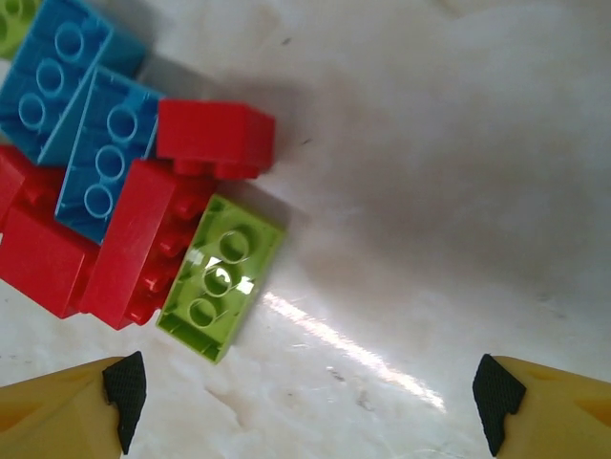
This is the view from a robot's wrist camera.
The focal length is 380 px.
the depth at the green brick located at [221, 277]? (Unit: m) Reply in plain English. Roughly 0.152 m.
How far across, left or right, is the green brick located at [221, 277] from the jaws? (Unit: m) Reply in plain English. Best guess: 0.035 m to the left.
